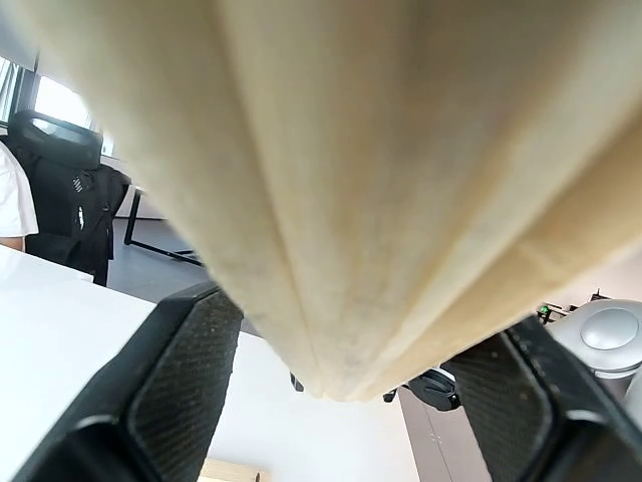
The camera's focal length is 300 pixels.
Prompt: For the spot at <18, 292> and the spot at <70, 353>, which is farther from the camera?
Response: Comparing how far the spot at <18, 292> and the spot at <70, 353> are from the camera, the farther is the spot at <18, 292>.

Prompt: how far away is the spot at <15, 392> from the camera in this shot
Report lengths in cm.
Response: The z-distance from the camera to the spot at <15, 392> is 35.4 centimeters.

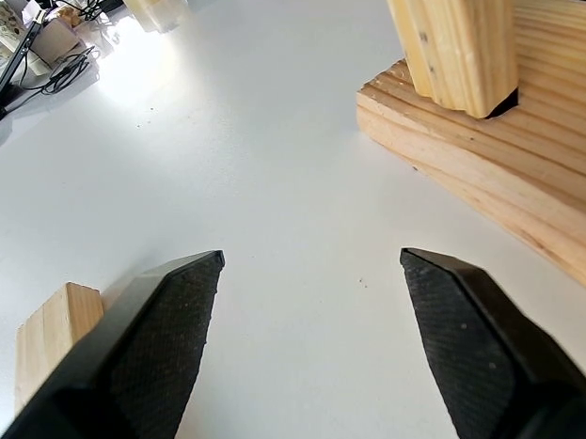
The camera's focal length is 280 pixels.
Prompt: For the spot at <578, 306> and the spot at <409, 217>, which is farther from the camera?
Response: Comparing how far the spot at <578, 306> and the spot at <409, 217> are from the camera, the farther is the spot at <409, 217>.

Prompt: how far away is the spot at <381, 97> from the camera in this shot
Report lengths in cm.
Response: The z-distance from the camera to the spot at <381, 97> is 14.3 centimeters.

